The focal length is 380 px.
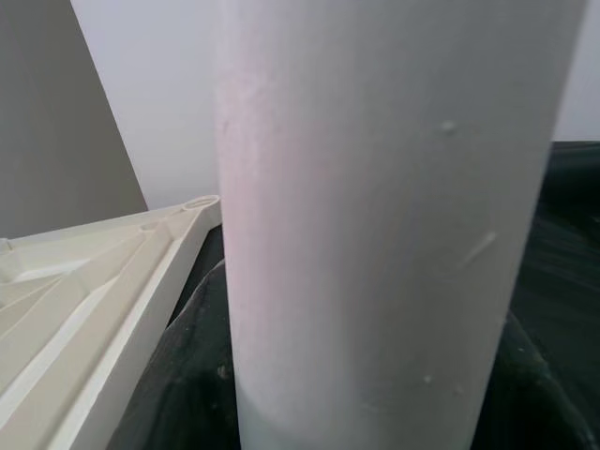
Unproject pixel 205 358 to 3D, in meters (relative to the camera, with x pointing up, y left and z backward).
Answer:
(-0.022, 0.015, -0.059)

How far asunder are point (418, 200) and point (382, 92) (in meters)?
0.015

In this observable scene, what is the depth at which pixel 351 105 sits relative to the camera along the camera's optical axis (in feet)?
0.154

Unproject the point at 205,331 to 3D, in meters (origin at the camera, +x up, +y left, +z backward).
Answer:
(-0.018, 0.016, -0.063)

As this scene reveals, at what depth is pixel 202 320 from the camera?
65 mm

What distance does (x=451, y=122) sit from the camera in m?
0.047

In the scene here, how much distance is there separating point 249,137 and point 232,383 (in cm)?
3.9

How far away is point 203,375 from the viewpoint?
2.27 inches

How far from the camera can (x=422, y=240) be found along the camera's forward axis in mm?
52

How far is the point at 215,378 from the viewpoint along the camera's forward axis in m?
0.058

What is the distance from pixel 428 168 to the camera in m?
0.049

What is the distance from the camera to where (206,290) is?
2.81 inches

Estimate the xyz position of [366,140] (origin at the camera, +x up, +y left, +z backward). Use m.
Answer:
(0.010, -0.008, -0.048)

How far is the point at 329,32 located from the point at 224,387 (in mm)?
53

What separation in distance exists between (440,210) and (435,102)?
0.55 inches

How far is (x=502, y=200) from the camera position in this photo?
0.174 ft

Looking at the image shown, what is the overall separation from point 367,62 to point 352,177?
1.4cm
